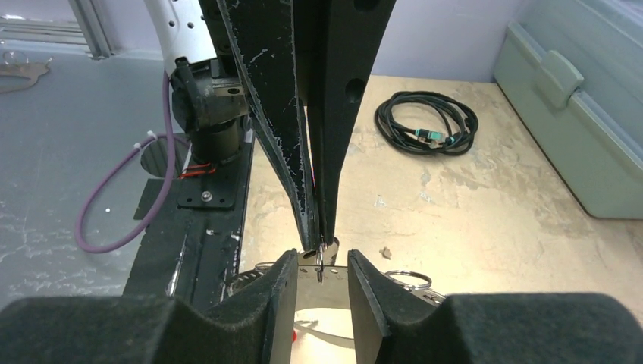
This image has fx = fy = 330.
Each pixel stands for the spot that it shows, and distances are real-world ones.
(1) I want to know how far the spot at (262, 230) is from the spot at (34, 194).
Solution: ~28.3 cm
(2) So how far away from us is the spot at (262, 230) in this picture?
Solution: ~40.8 cm
(3) Could you check which is nearer to the camera, the spot at (139, 65) or the spot at (371, 296)?
Solution: the spot at (371, 296)
(4) Is the gap between the camera and the spot at (469, 101) smaller than 40 cm? Yes or no?
Solution: no
(5) What's the depth of the spot at (283, 123) in this frame?
Solution: ~12.3 cm
(6) Straight-line distance, the spot at (283, 123) to the spot at (469, 101)?
Solution: ~62.0 cm
(7) What's the depth to the spot at (34, 194)?
Solution: ~39.9 cm
